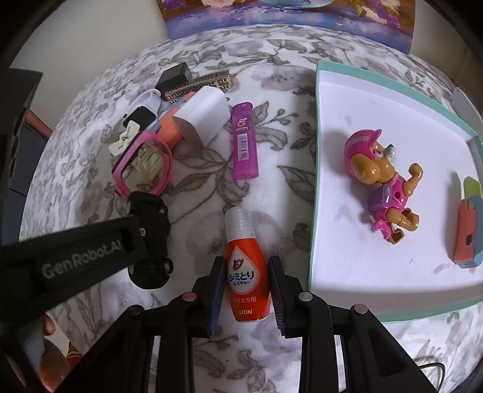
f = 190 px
<question>Which way, left or right in the image, would the pink toy dog be shoved if the lighter were pushed straight into it?</question>
<answer>Right</answer>
<question>To keep the car from colliding with the lighter, which sideways direction in the image should it not be moved, left or right?</question>
<answer>Right</answer>
<question>Looking at the front of a transparency of this image, is the car on the left or right of the pink toy dog?</question>
<answer>Left</answer>
<question>Suppose the tray @ (338, 262) gets nudged to the right in the picture; would it end up more centred?</question>
<answer>No</answer>
<question>If you crop this photo from the top edge downward, is the pink toy dog the last of the two to be cut away, compared with the orange bottle @ (246, 272)?</question>
<answer>No</answer>
